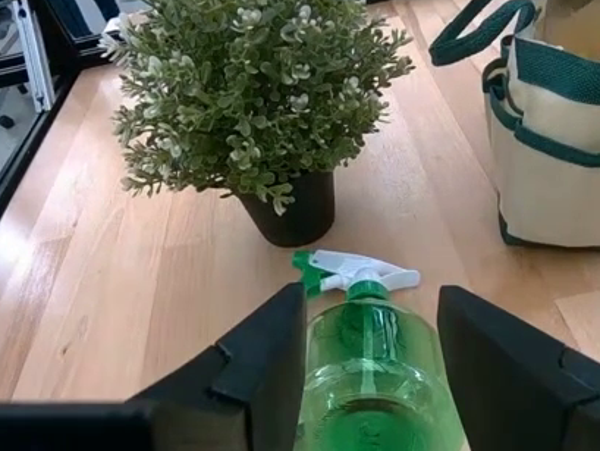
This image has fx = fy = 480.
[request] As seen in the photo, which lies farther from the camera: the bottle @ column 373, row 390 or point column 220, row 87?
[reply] Point column 220, row 87, it's more distant.
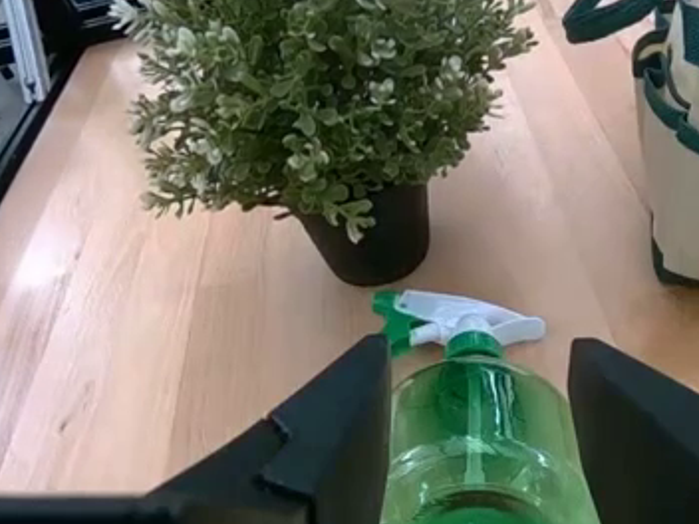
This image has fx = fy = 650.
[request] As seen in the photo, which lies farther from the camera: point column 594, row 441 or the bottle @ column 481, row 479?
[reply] The bottle @ column 481, row 479, it's more distant.
